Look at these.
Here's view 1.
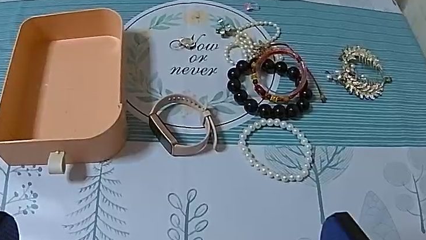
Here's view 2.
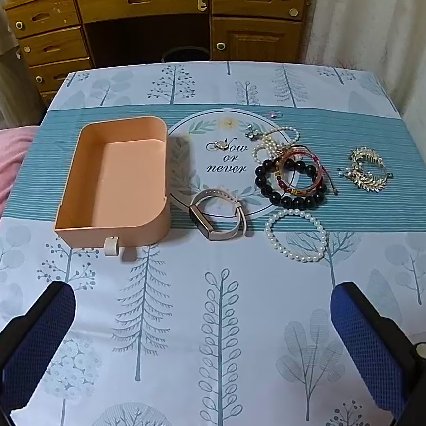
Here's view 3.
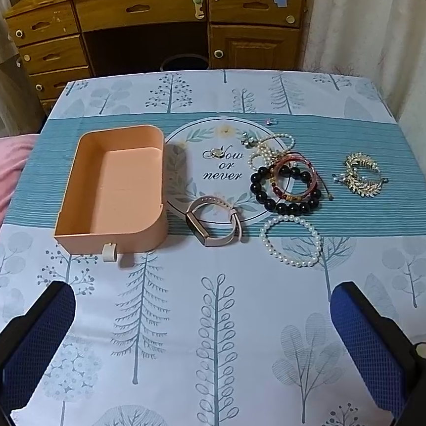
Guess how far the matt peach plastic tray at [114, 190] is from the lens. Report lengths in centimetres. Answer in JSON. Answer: {"answer_cm": 41.7}
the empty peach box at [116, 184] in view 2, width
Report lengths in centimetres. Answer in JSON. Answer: {"answer_cm": 13.4}
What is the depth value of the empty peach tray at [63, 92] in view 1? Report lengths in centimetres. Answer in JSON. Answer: {"answer_cm": 40.2}
